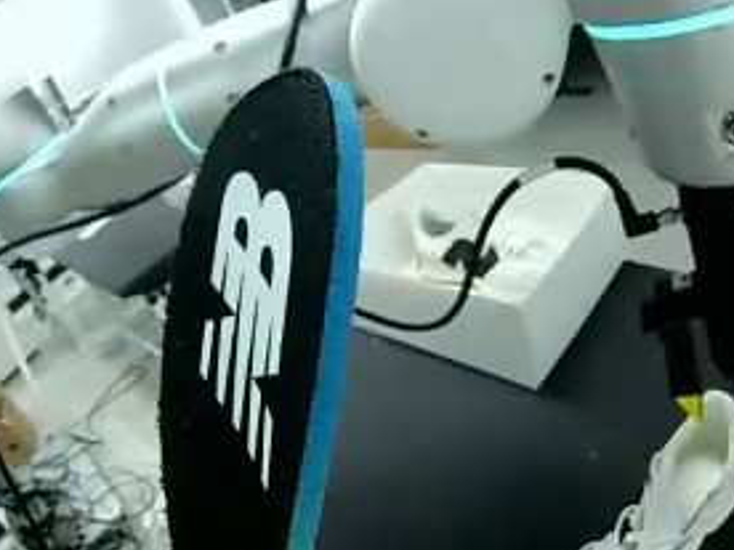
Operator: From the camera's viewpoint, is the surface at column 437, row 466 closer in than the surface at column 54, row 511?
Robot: Yes.
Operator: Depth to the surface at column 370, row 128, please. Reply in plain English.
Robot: About 3.90 meters.
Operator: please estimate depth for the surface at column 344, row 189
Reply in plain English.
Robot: That's 0.10 meters.
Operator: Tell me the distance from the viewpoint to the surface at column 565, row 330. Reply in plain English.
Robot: That's 0.71 meters.
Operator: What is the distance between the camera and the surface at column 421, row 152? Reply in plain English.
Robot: I'd say 3.66 meters.
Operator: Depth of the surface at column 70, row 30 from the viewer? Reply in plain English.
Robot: Depth: 3.96 meters.
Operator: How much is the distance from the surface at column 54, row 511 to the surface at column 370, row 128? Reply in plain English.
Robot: 3.12 meters or so.
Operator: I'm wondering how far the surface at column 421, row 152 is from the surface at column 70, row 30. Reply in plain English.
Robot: Straight line: 3.06 meters.
